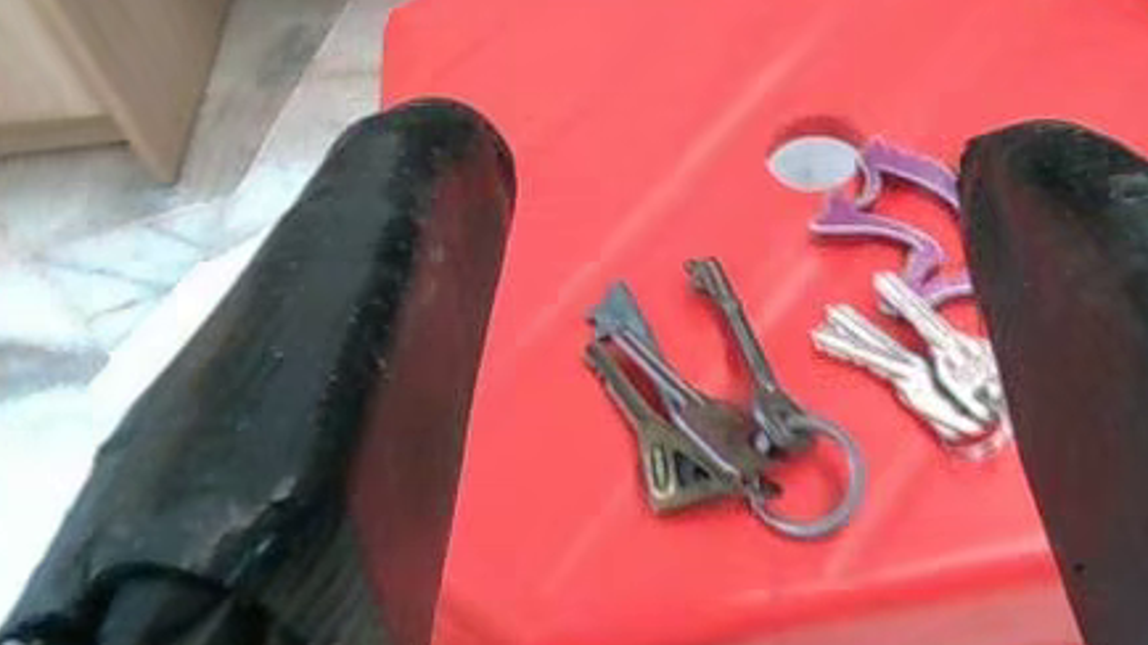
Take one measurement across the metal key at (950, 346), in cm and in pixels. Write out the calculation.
Real span ≈ 3.6 cm
Edges: (912, 289), (998, 416)
Apparent span = √((998 - 912)² + (416 - 289)²) = 153 px
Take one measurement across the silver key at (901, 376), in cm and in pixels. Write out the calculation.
Real span ≈ 4.5 cm
Edges: (826, 320), (981, 435)
Apparent span = √((981 - 826)² + (435 - 320)²) = 193 px
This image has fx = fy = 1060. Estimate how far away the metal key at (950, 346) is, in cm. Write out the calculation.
Distance from the camera = focal length · real span / apparent span = 1060 · 3.6 / 153 = 24.9 cm
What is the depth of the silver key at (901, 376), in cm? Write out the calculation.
Distance from the camera = focal length · real span / apparent span = 1060 · 4.5 / 193 = 24.7 cm
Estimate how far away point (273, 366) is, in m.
0.061
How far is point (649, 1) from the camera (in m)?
0.359
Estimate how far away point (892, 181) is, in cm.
29.1
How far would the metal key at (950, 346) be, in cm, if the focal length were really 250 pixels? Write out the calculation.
Distance from the camera = focal length · real span / apparent span = 250 · 3.6 / 153 = 5.9 cm
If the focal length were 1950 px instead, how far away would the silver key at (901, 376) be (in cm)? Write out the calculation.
Distance from the camera = focal length · real span / apparent span = 1950 · 4.5 / 193 = 45.5 cm
